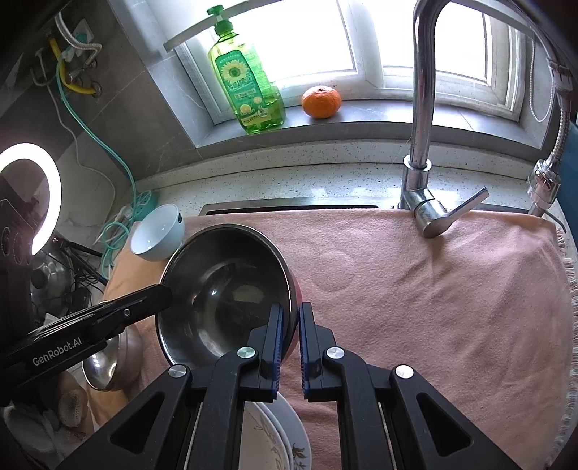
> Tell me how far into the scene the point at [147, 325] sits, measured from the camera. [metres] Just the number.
0.298
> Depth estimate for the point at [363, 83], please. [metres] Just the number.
0.355
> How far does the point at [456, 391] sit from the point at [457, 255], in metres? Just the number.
0.161
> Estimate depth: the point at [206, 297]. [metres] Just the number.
0.172
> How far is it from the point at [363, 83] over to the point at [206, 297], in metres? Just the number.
0.488
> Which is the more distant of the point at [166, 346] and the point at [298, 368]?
point at [298, 368]
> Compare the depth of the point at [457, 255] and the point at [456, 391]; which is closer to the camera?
point at [456, 391]
